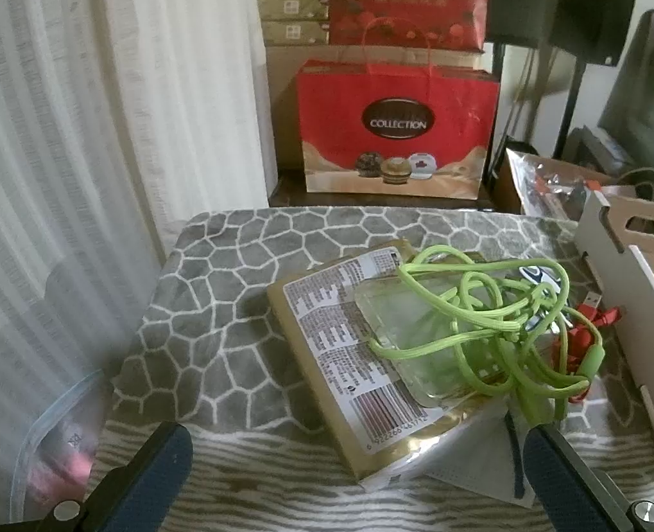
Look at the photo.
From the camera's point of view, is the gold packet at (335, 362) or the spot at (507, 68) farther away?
I think the spot at (507, 68).
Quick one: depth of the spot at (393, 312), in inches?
I'd estimate 8.4 in.
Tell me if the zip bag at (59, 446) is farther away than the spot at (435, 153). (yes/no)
No
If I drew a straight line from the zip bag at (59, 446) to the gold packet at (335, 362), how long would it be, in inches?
Roughly 18.5 in in a straight line.
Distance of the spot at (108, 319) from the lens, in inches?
Estimated at 18.1 in.
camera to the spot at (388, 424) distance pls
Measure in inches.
About 6.8 in from the camera.
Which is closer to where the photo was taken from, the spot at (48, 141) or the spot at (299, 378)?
Looks like the spot at (299, 378).
